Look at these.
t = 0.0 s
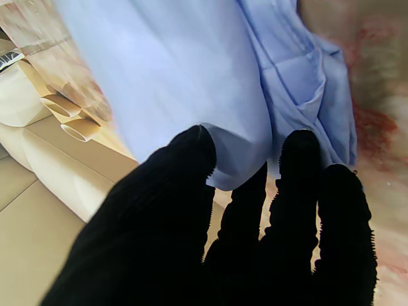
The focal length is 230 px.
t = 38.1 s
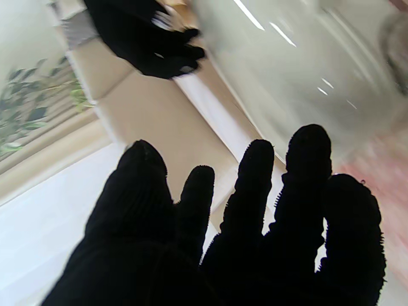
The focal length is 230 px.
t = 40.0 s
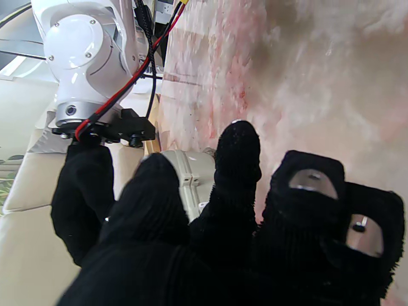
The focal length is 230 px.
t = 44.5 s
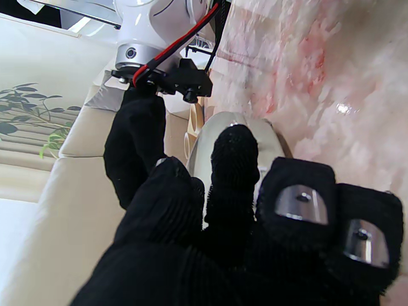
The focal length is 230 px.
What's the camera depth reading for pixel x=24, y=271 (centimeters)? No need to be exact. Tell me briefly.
40 cm or so.

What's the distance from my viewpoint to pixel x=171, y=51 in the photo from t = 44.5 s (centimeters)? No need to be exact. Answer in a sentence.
Its depth is about 24 cm.

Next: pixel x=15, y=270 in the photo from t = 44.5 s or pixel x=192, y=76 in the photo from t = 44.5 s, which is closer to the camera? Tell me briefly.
pixel x=192, y=76 in the photo from t = 44.5 s

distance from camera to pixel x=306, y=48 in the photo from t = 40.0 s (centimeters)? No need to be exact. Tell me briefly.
19 cm or so.

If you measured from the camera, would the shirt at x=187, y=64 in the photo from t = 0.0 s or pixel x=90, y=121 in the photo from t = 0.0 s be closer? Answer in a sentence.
The shirt at x=187, y=64 in the photo from t = 0.0 s is closer.

